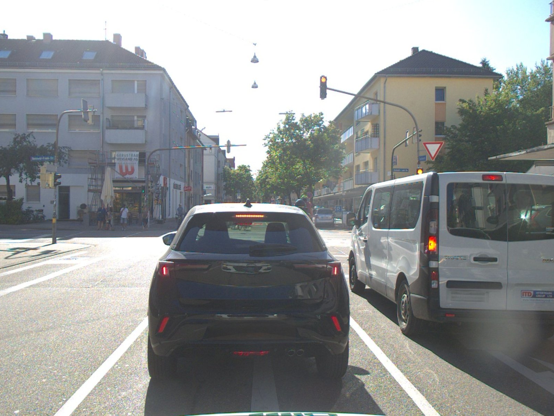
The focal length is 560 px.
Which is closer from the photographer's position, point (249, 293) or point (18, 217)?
point (249, 293)

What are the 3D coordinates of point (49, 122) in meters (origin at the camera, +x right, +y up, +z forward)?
(-19.05, 6.78, 46.29)

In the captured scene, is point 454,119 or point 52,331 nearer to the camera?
point 52,331

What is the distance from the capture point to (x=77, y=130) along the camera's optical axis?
152 ft

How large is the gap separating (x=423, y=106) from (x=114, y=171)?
26.3 metres

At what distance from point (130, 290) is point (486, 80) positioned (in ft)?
145

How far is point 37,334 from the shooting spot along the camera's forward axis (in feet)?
22.1

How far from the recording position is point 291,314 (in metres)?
4.51

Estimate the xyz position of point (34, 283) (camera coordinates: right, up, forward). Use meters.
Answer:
(-4.91, -1.45, 11.20)

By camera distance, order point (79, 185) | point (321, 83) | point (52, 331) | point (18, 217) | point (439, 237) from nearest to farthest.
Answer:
point (439, 237) < point (52, 331) < point (321, 83) < point (18, 217) < point (79, 185)

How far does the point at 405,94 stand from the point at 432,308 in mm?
43294

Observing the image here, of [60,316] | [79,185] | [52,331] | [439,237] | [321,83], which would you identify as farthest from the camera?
[79,185]

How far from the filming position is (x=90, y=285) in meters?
10.9

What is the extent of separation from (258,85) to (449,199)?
2836 centimetres

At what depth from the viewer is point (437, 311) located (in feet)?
20.6

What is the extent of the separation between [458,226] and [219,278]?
313 cm

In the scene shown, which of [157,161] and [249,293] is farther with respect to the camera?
[157,161]

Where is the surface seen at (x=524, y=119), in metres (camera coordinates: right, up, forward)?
(18.74, 6.41, 42.82)

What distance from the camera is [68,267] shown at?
46.4ft

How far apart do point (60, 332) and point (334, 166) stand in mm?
51153

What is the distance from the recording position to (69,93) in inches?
1822

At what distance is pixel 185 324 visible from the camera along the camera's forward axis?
4567mm

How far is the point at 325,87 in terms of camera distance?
2228 centimetres
